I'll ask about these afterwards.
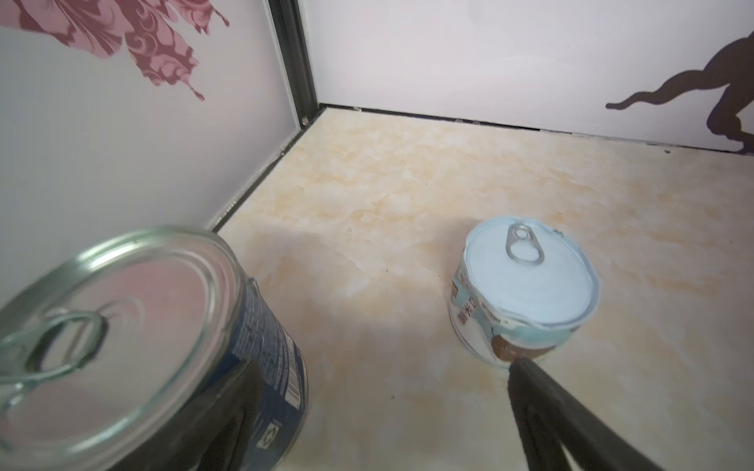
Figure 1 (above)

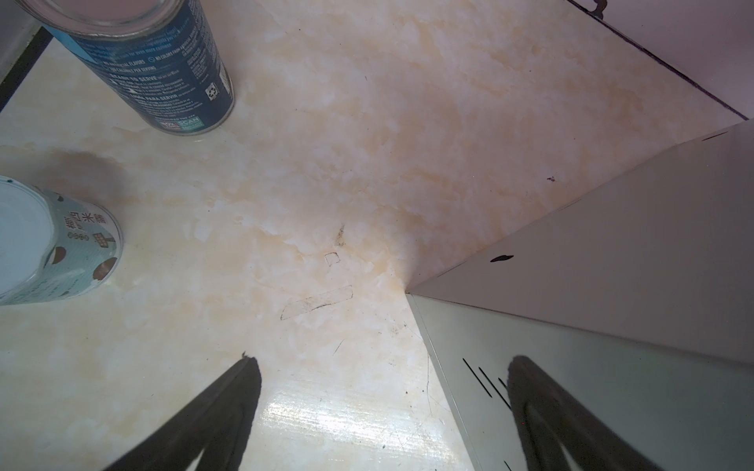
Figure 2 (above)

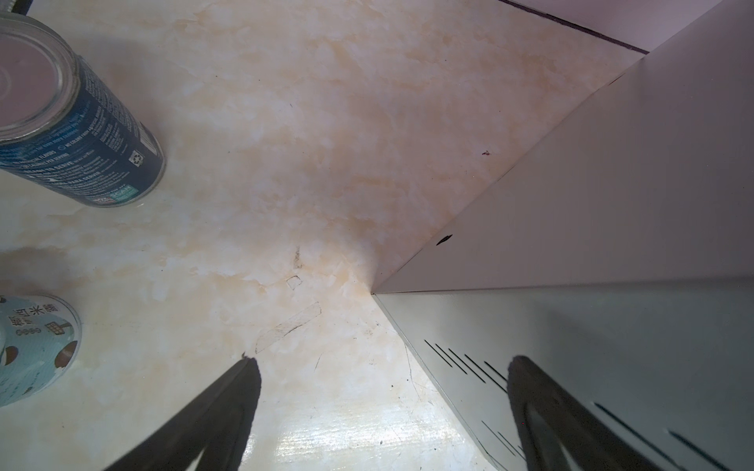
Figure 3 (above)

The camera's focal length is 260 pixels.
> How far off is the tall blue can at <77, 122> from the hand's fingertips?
approximately 24 centimeters
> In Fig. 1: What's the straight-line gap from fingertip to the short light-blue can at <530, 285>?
approximately 11 centimeters
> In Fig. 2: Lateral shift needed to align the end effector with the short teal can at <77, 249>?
20 centimeters to the left
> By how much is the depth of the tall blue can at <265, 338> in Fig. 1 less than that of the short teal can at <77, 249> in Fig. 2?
5 centimeters
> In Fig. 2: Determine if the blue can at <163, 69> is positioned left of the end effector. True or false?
true
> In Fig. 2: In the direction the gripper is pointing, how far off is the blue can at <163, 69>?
approximately 14 centimeters
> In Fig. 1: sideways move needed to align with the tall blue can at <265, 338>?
5 centimeters to the left
